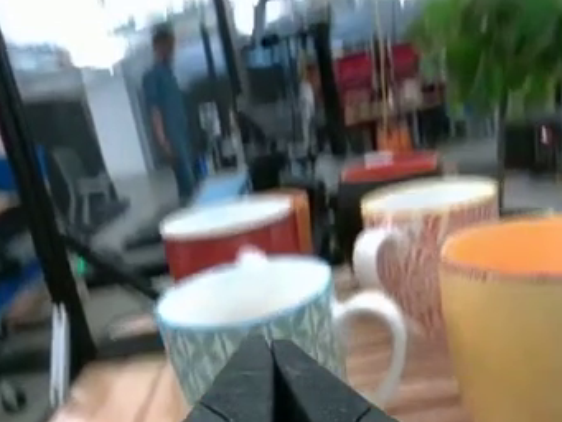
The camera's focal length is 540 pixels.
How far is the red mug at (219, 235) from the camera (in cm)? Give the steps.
Real size ≈ 8.6 cm
Opposite edges: (165, 248), (294, 219)
Size in pixels = √((294 − 165)² + (248 − 219)²) = 132 px
Depth = focal length × real size / size in pixels = 540 × 8.6 / 132 = 35.2 cm
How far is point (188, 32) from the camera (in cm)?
402.5
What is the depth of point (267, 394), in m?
0.079
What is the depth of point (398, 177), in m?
0.475
